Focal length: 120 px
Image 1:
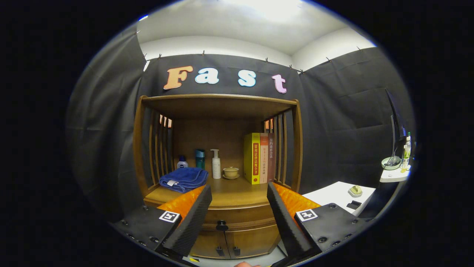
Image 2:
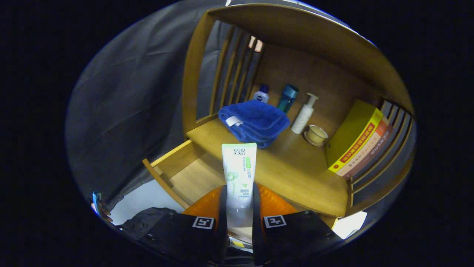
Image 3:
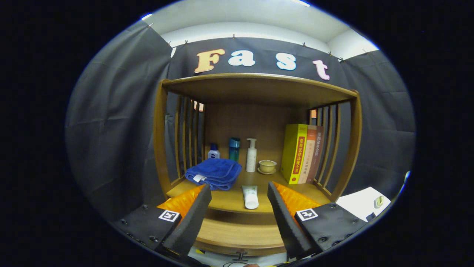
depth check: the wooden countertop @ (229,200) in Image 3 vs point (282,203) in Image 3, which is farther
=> the wooden countertop @ (229,200) in Image 3
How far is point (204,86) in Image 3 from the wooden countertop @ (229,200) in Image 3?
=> 460 mm
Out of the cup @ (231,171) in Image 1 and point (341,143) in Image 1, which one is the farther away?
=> point (341,143) in Image 1
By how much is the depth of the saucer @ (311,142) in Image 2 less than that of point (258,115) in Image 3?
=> 209 mm
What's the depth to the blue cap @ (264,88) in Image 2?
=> 506 mm
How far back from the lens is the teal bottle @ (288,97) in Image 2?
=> 468 mm
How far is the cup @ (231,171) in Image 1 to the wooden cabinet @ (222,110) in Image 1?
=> 354 mm
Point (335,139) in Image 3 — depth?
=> 381 mm
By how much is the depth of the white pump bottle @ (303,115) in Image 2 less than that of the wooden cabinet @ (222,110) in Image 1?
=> 72 mm
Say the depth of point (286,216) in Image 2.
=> 64 mm
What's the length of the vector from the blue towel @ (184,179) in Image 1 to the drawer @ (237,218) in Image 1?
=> 265 mm
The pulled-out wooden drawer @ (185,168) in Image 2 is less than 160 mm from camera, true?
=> nope
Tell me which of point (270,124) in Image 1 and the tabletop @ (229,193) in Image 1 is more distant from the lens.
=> point (270,124) in Image 1
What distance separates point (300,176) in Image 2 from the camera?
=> 311 mm
